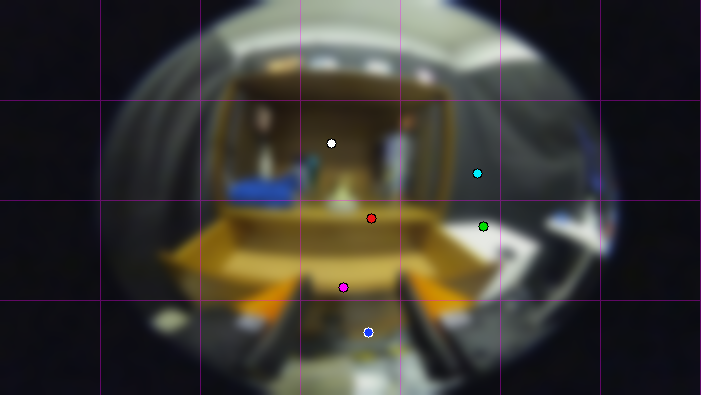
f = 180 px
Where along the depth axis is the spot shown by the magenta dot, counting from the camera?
18.0 centimetres

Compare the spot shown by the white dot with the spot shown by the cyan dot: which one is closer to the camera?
the spot shown by the white dot

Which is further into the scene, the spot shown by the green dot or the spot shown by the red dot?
the spot shown by the green dot

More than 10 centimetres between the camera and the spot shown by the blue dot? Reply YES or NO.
YES

